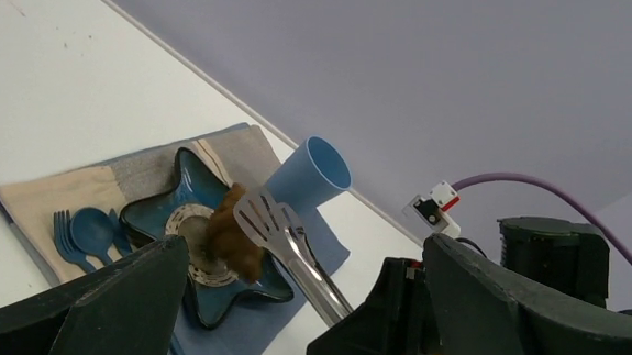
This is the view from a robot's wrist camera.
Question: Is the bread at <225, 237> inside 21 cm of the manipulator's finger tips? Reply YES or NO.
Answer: NO.

